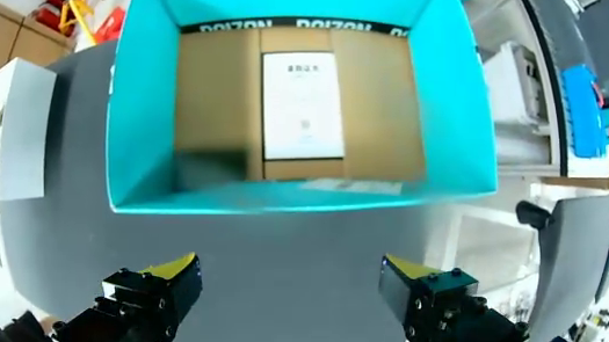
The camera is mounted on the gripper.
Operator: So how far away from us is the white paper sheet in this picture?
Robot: Estimated at 13.7in.
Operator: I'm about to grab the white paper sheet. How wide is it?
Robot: It measures about 4.4in.
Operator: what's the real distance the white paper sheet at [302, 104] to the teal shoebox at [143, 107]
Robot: Estimated: 8.6in.
